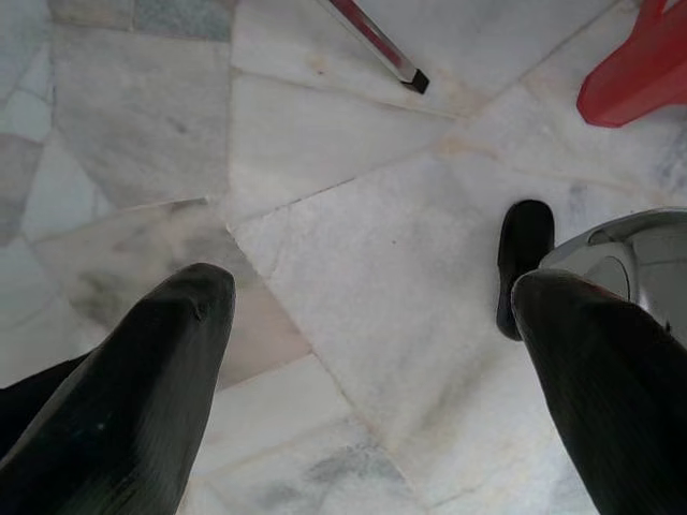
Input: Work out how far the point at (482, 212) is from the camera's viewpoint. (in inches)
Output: The point at (482, 212) lies at roughly 24.4 in from the camera.
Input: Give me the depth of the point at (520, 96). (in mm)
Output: From the viewpoint of this photo, the point at (520, 96) is 598 mm away.
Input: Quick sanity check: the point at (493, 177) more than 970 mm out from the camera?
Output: no
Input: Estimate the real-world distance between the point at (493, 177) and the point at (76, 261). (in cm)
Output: The distance from the point at (493, 177) to the point at (76, 261) is 68.9 cm.
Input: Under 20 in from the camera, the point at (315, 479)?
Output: no
